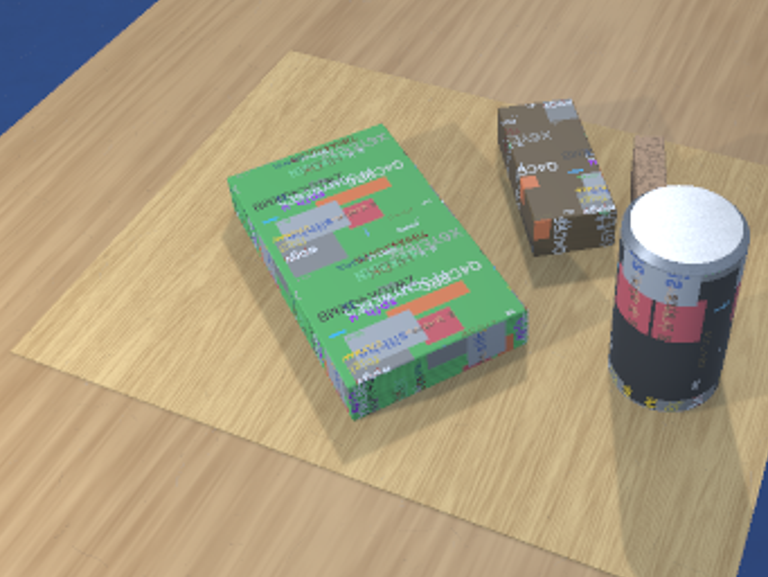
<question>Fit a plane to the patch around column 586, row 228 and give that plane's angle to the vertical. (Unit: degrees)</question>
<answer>approximately 0 degrees</answer>
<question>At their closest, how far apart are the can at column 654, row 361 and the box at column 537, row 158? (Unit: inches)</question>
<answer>approximately 2.9 inches</answer>
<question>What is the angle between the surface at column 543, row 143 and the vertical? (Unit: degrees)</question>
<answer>approximately 90 degrees</answer>
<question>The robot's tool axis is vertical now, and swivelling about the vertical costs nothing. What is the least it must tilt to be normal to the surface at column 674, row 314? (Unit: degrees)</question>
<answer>approximately 90 degrees</answer>
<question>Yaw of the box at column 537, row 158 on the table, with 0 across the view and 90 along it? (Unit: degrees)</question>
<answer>approximately 83 degrees</answer>
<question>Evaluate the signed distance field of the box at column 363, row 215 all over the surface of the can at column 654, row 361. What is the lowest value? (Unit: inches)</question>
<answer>approximately 2.0 inches</answer>
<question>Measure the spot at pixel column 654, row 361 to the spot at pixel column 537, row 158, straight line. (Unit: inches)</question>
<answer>approximately 7.6 inches</answer>
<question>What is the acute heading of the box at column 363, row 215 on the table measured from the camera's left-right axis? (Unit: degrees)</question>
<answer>approximately 65 degrees</answer>
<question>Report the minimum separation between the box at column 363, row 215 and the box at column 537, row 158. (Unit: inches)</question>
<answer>approximately 1.6 inches</answer>
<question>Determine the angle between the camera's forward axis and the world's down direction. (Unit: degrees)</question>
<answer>approximately 43 degrees</answer>
